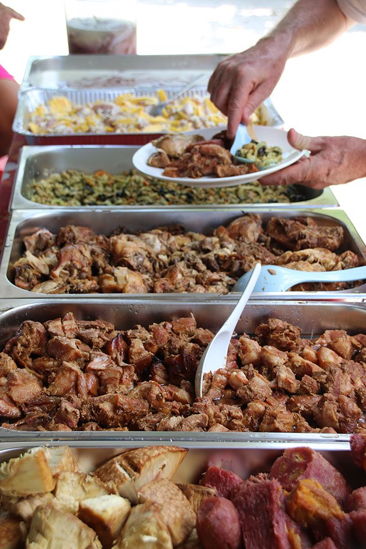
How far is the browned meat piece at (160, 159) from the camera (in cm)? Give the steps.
Edge pixels: (147, 161), (170, 161)
Physical size across the view ≈ 3.6 cm
Apparent size = 170 - 147 = 23 px
Focal length ≈ 650 px
Depth = focal length · physical size / apparent size = 650 · 3.6 / 23 = 101.7 cm
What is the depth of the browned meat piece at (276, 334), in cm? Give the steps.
Edge pixels: (257, 326), (301, 343)
Physical size across the view ≈ 5.8 cm
Apparent size = √((301 - 257)² + (343 - 326)²) = 47 px
Depth = focal length · physical size / apparent size = 650 · 5.8 / 47 = 80.2 cm
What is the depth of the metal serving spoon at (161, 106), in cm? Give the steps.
Edge pixels: (148, 112), (205, 76)
Physical size across the view ≈ 15.5 cm
Apparent size = √((205 - 148)² + (112 - 76)²) = 67 px
Depth = focal length · physical size / apparent size = 650 · 15.5 / 67 = 150.4 cm
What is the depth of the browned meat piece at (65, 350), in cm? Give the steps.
Edge pixels: (47, 350), (83, 350)
Physical size across the view ≈ 4.1 cm
Apparent size = 83 - 47 = 36 px
Depth = focal length · physical size / apparent size = 650 · 4.1 / 36 = 74.0 cm
